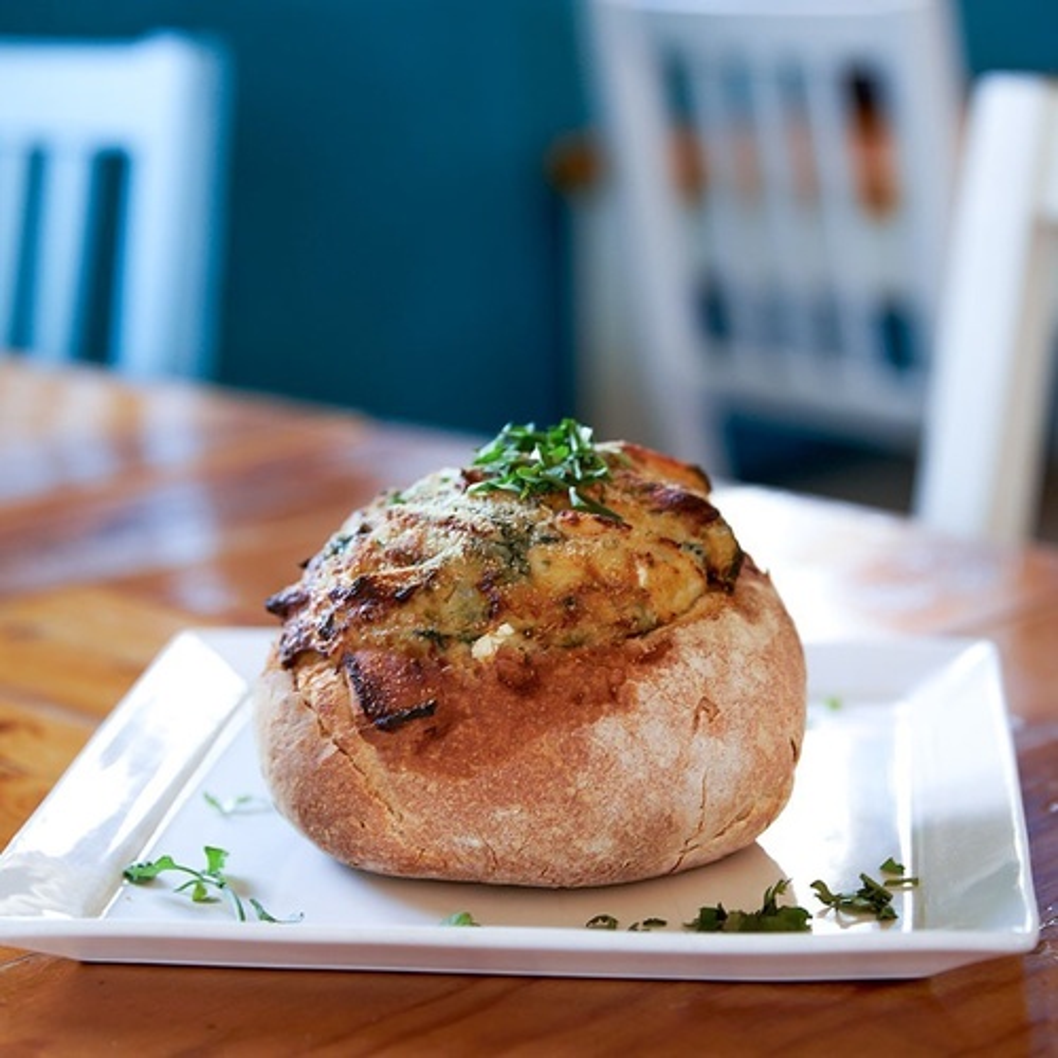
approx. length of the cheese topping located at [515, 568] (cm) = 11.2
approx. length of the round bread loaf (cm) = 12.9
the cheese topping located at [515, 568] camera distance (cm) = 69.8
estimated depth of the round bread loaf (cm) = 67.8
